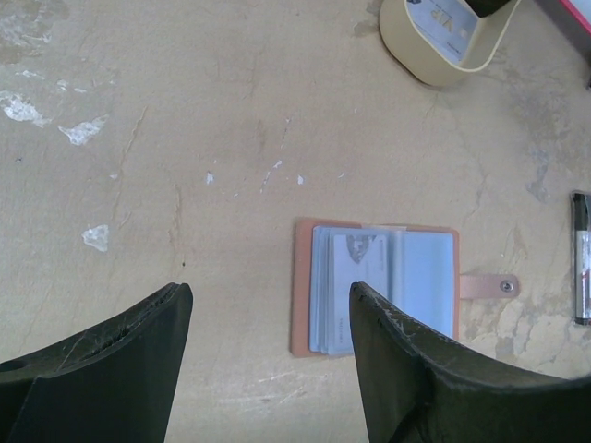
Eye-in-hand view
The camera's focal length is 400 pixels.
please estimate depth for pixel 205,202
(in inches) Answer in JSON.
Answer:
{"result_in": 11.2}
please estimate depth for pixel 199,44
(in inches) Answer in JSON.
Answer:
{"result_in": 11.5}
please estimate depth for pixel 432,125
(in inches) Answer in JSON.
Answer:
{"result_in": 14.5}
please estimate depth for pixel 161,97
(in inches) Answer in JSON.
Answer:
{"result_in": 10.9}
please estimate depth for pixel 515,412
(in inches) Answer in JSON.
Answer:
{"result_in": 1.8}
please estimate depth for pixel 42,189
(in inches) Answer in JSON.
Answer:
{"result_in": 9.6}
